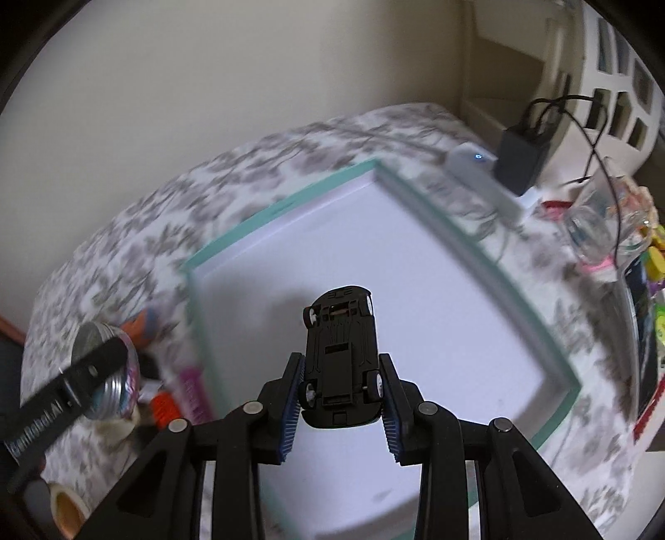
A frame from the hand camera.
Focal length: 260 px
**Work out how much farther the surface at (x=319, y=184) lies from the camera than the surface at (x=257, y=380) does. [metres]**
0.052

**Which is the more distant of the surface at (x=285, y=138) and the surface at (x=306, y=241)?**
surface at (x=285, y=138)

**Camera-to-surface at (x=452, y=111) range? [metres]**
0.392

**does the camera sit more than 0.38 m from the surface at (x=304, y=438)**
no

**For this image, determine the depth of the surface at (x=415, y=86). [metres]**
0.345

